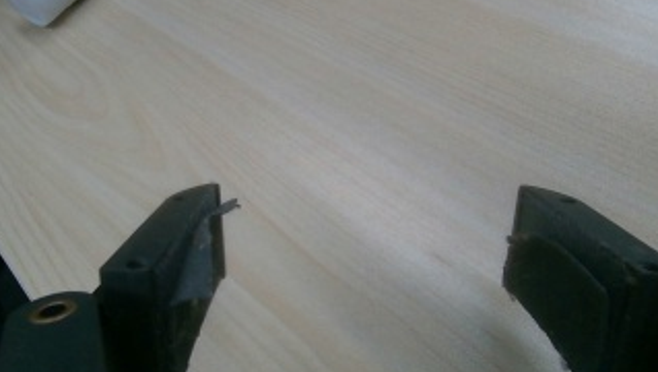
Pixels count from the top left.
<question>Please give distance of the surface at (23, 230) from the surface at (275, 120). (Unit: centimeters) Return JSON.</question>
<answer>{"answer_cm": 10.6}</answer>
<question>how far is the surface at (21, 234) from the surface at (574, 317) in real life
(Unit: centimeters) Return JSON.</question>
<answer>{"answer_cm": 18.5}</answer>
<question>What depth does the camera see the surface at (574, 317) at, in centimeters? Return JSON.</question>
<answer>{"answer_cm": 7.7}</answer>
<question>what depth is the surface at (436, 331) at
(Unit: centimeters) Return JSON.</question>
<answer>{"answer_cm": 12.5}</answer>
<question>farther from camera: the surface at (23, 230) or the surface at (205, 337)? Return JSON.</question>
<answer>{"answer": "surface at (23, 230)"}</answer>
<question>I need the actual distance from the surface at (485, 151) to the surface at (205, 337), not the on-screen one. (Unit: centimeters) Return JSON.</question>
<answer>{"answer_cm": 10.7}</answer>
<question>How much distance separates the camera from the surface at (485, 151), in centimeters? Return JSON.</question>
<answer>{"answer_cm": 14.8}</answer>
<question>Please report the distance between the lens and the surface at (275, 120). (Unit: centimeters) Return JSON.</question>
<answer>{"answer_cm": 17.1}</answer>
